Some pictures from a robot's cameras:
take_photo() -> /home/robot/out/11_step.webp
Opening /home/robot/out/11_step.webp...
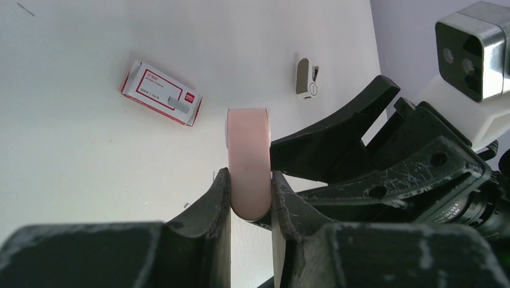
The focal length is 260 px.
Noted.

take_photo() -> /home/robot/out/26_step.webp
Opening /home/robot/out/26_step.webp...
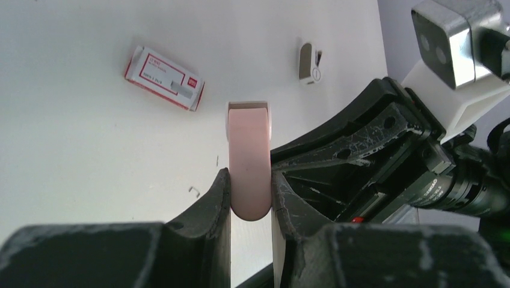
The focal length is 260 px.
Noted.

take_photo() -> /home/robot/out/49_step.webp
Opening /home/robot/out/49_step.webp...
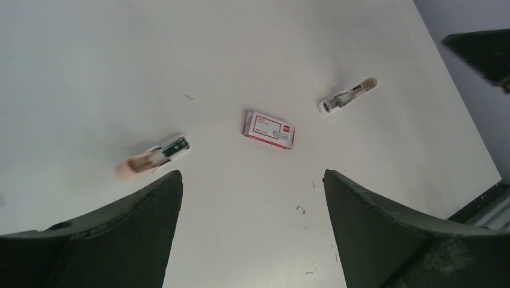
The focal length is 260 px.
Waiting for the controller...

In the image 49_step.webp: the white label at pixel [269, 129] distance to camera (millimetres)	390
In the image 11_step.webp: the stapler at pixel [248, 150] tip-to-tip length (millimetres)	60
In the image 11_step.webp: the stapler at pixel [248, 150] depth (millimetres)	137
